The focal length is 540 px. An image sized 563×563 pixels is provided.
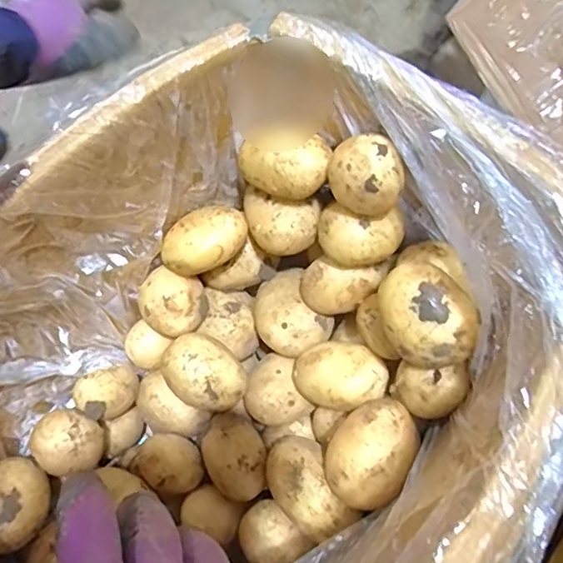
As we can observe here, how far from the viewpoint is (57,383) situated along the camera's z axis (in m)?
0.55

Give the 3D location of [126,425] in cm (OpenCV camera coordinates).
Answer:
(-17.5, 16.3, 61.3)

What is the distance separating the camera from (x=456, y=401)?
1.520 feet

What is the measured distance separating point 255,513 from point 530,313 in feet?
1.13

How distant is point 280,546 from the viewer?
0.52 metres

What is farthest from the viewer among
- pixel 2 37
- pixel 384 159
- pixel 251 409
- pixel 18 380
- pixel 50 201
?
pixel 251 409

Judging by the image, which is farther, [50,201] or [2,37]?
[50,201]

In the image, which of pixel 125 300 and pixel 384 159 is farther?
pixel 125 300

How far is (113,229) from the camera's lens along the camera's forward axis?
1.558ft

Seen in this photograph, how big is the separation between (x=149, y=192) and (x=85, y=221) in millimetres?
61

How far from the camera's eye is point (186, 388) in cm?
52.9

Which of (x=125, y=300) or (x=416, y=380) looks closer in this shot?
(x=416, y=380)

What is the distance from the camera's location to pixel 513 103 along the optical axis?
1.652 feet

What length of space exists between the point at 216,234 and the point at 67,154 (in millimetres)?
169

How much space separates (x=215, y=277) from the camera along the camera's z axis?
22.81 inches

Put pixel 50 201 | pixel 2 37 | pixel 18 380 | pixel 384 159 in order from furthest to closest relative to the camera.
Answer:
pixel 18 380
pixel 384 159
pixel 50 201
pixel 2 37

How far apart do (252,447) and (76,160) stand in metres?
0.32

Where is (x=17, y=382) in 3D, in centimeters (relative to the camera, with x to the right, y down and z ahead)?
(-23.9, 9.1, 49.1)

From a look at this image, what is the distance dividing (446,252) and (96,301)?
12.83 inches

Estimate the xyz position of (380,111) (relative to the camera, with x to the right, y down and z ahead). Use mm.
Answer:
(77, -132, 422)

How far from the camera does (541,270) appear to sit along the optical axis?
0.33 meters

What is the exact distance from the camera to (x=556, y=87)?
48.1cm

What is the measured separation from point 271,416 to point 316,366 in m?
0.08
